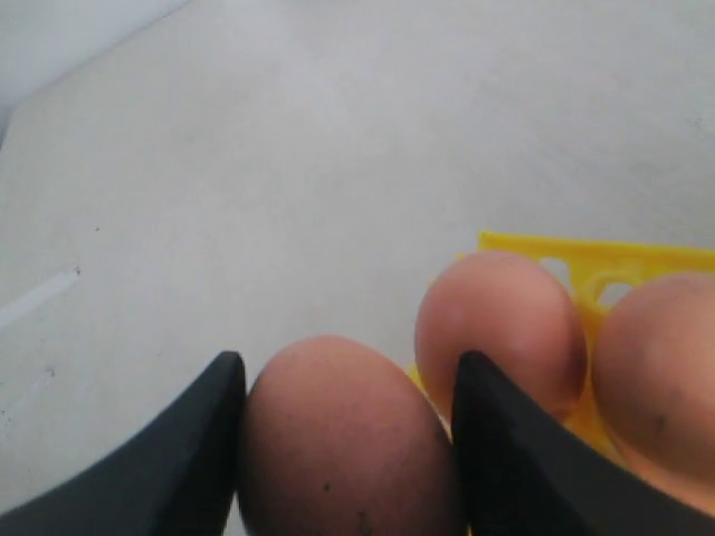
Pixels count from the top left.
The photo places point (274,475) at a depth of 0.088 metres.
Of the pair point (384,88) and point (482,104), the one farther out is point (384,88).
From where the picture was taken, point (346,63) is about 0.389 metres away.
